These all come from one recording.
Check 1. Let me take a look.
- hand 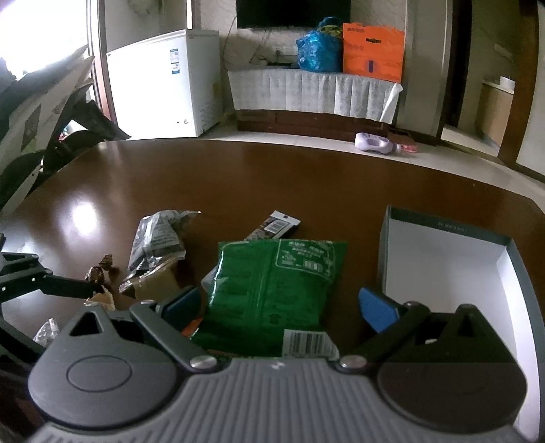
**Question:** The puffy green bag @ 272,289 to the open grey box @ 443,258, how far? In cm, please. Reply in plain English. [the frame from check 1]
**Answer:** They're about 19.5 centimeters apart.

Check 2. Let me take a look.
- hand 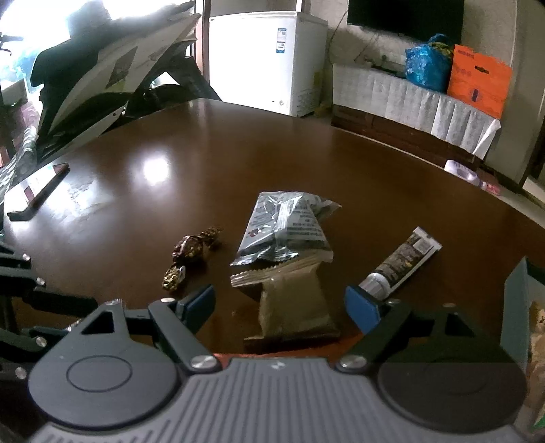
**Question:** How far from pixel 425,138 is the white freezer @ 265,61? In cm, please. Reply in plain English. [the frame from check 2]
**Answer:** It's about 133.7 centimeters.

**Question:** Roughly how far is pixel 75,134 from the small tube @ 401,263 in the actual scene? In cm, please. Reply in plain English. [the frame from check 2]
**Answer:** About 101.7 centimeters, straight-line.

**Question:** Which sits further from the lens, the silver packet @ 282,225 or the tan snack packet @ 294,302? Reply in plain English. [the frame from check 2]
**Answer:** It would be the silver packet.

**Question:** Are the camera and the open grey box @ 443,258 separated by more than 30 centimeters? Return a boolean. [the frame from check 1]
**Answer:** False

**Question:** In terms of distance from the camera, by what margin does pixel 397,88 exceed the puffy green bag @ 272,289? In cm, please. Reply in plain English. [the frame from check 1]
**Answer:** Just about 128.8 centimeters.

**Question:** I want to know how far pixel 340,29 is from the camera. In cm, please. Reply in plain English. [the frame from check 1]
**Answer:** The camera is 139.5 centimeters from pixel 340,29.

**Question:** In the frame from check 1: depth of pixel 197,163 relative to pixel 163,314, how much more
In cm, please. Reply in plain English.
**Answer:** Pixel 197,163 sits 34.6 centimeters further back.

